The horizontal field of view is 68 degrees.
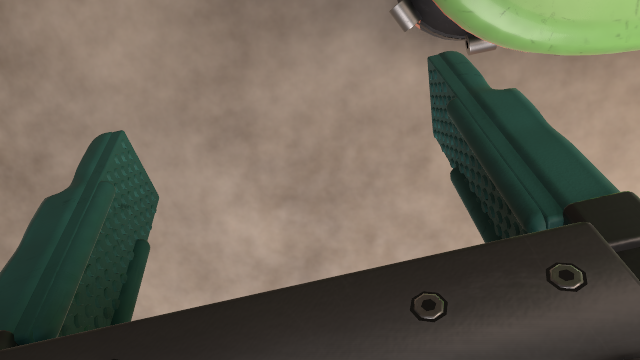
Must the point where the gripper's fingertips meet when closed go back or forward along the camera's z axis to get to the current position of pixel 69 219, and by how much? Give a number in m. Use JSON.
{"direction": "back", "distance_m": 0.040}

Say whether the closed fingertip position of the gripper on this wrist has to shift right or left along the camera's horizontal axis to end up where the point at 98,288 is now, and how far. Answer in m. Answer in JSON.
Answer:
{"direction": "left", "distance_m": 0.041}

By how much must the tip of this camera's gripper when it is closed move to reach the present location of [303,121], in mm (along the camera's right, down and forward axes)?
(-15, -79, 612)

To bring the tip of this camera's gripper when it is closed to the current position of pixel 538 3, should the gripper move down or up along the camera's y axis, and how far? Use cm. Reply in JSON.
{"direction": "up", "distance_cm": 15.0}

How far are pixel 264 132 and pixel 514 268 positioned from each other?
728 mm

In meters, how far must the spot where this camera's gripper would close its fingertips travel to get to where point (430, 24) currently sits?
0.483

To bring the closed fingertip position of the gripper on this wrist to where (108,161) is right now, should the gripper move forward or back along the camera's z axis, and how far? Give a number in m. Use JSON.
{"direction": "back", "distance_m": 0.020}

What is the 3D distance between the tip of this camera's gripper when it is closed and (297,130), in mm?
621

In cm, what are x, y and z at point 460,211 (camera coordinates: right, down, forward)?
(23.2, 5.2, 78.2)

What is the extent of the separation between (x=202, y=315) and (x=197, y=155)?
757mm

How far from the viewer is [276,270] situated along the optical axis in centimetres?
84.7

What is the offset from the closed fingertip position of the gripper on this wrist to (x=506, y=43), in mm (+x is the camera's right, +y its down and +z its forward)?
(199, -122, 325)

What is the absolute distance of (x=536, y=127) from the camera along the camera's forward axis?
102 millimetres

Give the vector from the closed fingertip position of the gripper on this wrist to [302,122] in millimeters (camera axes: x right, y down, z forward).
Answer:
(-17, -77, 613)

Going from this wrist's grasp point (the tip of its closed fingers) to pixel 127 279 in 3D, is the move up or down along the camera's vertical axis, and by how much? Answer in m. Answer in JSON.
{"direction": "down", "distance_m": 0.042}

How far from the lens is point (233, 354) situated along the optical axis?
0.062 meters

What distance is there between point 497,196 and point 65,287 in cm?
9.4

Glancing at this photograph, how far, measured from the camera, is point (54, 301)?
93 mm

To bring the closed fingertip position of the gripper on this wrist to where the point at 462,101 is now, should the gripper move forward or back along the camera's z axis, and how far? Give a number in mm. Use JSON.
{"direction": "back", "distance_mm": 35}

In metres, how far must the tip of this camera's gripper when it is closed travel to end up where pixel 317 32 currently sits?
0.607
